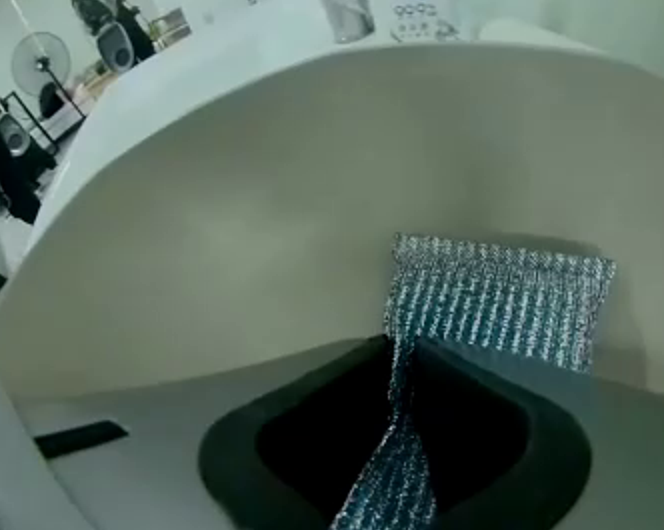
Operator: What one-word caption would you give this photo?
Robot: Scrubber
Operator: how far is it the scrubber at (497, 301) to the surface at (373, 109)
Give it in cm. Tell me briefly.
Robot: Roughly 9.7 centimeters.
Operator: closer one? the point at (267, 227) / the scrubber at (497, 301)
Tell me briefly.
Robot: The scrubber is closest.
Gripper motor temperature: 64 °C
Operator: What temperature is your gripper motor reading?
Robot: My gripper motor is reading 64 °C.
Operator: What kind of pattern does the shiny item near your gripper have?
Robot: It has a ribbed, striped pattern with a glittery, woven look.
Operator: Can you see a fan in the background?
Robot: Yes, at the upper left.
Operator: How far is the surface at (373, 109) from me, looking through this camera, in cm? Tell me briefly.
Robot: Roughly 11.5 centimeters.
